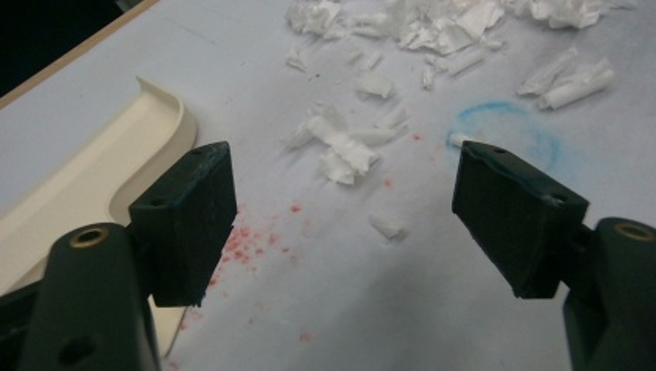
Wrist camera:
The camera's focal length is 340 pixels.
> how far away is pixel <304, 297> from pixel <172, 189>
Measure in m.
Roughly 0.079 meters in a straight line.
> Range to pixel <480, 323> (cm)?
Its depth is about 11.5 centimeters.
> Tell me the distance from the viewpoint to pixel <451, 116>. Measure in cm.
Pixel <451, 116> sits about 16.8 centimeters away.
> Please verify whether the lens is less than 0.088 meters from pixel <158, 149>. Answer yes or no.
no
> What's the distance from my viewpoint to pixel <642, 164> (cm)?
Its depth is about 12.9 centimeters.
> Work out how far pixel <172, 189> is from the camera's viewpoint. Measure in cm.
Somewhere near 7.9 centimeters.
